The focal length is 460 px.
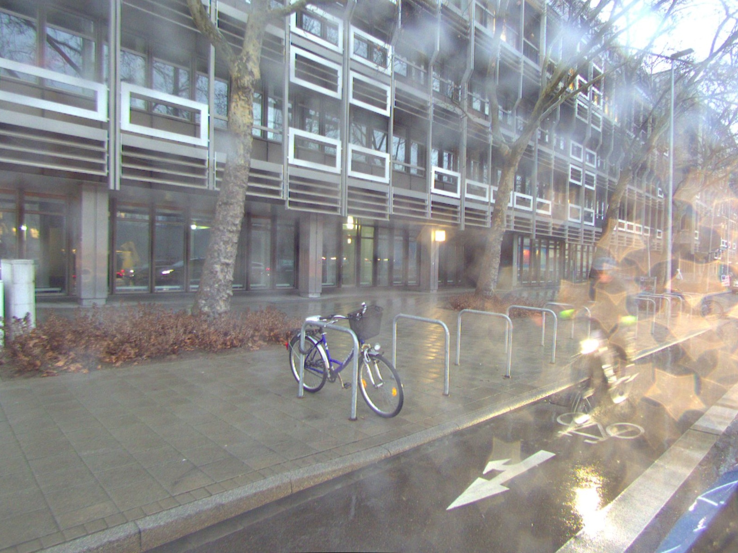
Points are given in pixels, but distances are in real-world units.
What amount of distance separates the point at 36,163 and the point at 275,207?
8211 millimetres

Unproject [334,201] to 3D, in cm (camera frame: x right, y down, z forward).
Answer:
(-131, -271, 1698)

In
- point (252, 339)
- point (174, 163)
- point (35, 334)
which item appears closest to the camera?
point (35, 334)

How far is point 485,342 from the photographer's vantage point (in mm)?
9074

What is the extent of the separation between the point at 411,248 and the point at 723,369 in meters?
21.0

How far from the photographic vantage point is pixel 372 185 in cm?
1696

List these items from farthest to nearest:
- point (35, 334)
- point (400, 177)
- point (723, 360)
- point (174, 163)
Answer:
point (400, 177), point (174, 163), point (723, 360), point (35, 334)

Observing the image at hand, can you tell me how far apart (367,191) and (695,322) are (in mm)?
11095

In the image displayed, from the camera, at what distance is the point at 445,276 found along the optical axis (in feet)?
91.7

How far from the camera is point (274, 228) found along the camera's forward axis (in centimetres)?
2312

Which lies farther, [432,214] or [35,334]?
[432,214]

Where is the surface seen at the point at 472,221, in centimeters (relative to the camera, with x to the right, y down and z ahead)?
(489, -252, 2195)

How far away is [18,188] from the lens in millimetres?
12552

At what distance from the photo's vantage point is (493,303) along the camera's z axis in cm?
1443

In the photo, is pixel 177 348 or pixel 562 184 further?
pixel 562 184

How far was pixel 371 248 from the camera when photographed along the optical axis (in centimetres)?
2357

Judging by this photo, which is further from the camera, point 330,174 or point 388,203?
point 388,203

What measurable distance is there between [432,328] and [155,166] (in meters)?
8.53

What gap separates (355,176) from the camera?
17.7 m

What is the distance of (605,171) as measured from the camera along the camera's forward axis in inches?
1364

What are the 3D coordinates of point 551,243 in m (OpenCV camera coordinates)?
(12.12, -2.16, 31.16)

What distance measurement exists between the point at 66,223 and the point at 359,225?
1259cm

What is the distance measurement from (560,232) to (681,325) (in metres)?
16.7
